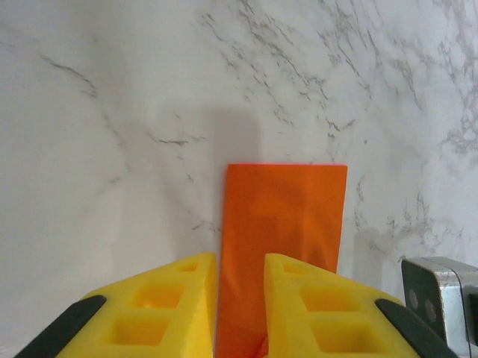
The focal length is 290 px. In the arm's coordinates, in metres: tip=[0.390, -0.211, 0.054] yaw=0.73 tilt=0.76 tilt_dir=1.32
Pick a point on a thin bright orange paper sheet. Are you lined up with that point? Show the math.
Thin bright orange paper sheet: pixel (282, 209)
Spot straight below the gripper: (180, 234)
Gap right in the image ≈ 0.061 m
Gap up in the image ≈ 0.004 m
Image right, in the arm's axes = (cos(yaw), sin(yaw)) = (cos(0.73), sin(0.73)) = (0.745, 0.667)
Image up, in the arm's axes = (-sin(yaw), cos(yaw)) = (-0.667, 0.745)
Move = gap right · image right + gap up · image up = 0.061 · (0.745, 0.667) + 0.004 · (-0.667, 0.745) = (0.043, 0.044) m
Target = tip + move = (0.390, -0.211) + (0.043, 0.044) = (0.433, -0.167) m
Distance to move = √(0.043² + 0.044²) = 0.062 m
Lined up (within 0.02 m)? 0.062 ≥ 0.02, so no
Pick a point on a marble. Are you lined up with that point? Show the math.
Marble: pixel (131, 100)
Spot straight below the gripper: (180, 234)
Gap right in the image ≈ -0.019 m
Gap up in the image ≈ 0.056 m
Image right, in the arm's axes = (cos(yaw), sin(yaw)) = (cos(0.73), sin(0.73)) = (0.745, 0.667)
Image up, in the arm's axes = (-sin(yaw), cos(yaw)) = (-0.667, 0.745)
Move = gap right · image right + gap up · image up = -0.019 · (0.745, 0.667) + 0.056 · (-0.667, 0.745) = (-0.052, 0.029) m
Target = tip + move = (0.390, -0.211) + (-0.052, 0.029) = (0.338, -0.182) m
Distance to move = √((-0.052)² + 0.029²) = 0.060 m
Lined up (within 0.02 m)? 0.060 ≥ 0.02, so no
